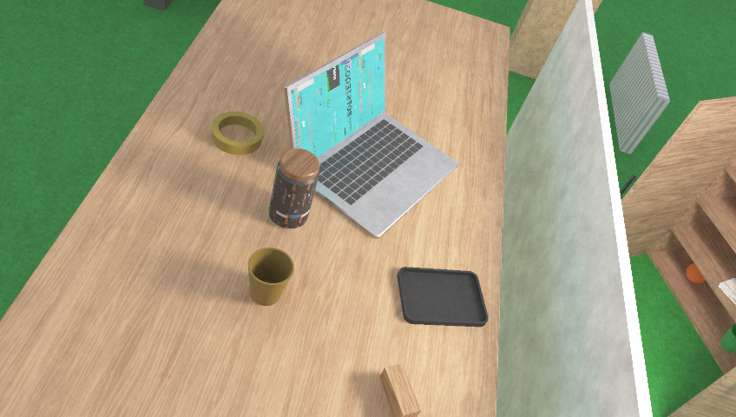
Ranking point (x=507, y=322) and the cup at (x=269, y=271) by depth, the farther comes out as point (x=507, y=322).
The image puts the jar at (x=293, y=188) at a depth of 43.1 inches.
The distance between the lens and the block at (x=399, y=392) is 38.5 inches.
Out of point (x=475, y=322) and point (x=350, y=103), the one further from the camera is point (x=350, y=103).
Subtracting the depth of point (x=289, y=208) from that of point (x=91, y=15) gives 55.8 inches.
The camera sees point (x=273, y=129) at a depth of 53.0 inches.
